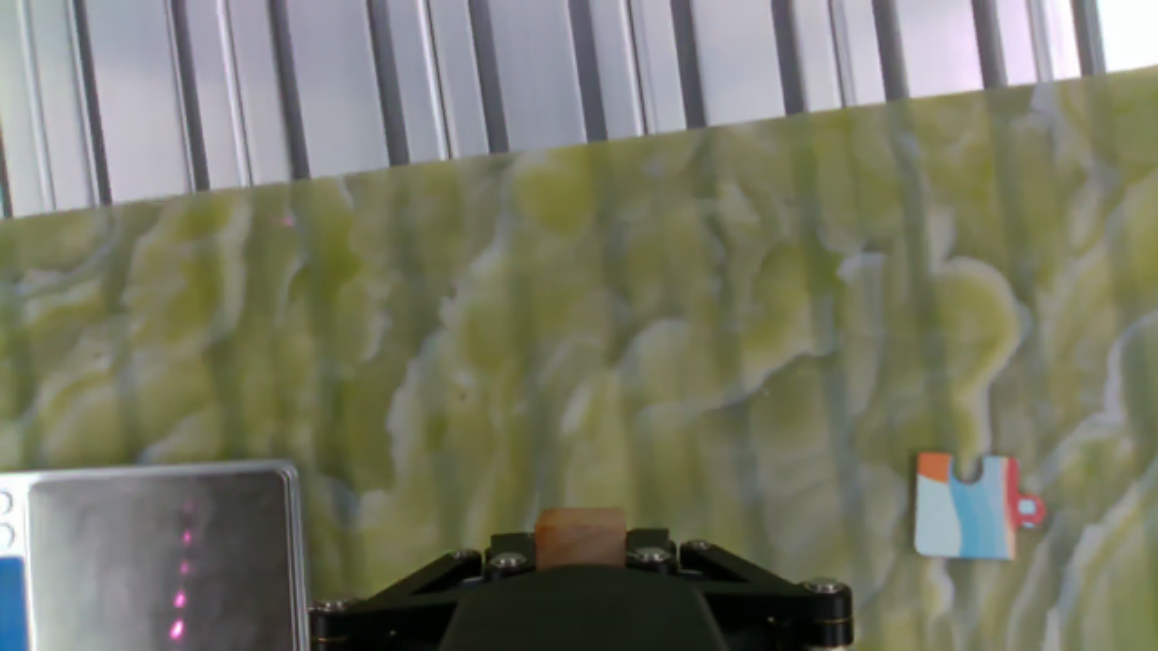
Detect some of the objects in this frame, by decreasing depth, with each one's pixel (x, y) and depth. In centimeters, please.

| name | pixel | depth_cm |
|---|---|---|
| puzzle piece | [979, 519] | 32.1 |
| silver digital scale | [187, 557] | 30.5 |

